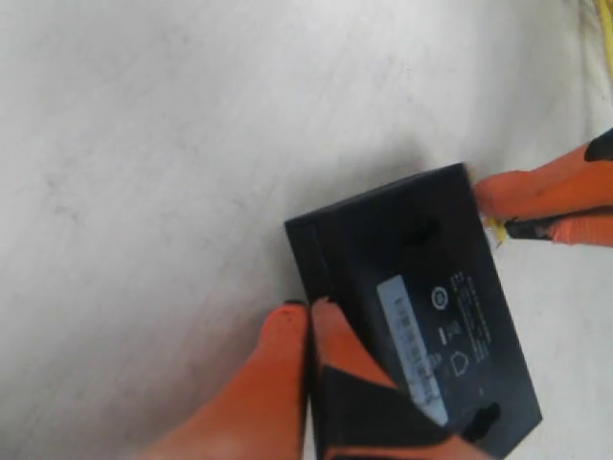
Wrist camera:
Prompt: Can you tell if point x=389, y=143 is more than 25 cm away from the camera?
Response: No

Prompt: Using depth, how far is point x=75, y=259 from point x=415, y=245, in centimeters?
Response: The distance is about 8 cm.

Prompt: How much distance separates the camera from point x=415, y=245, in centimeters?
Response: Point x=415, y=245 sits about 13 cm away.

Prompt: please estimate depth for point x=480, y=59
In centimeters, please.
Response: Point x=480, y=59 sits about 20 cm away.

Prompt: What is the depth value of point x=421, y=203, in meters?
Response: Depth: 0.13 m.

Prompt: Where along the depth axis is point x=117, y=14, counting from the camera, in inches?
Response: Estimated at 5 in.

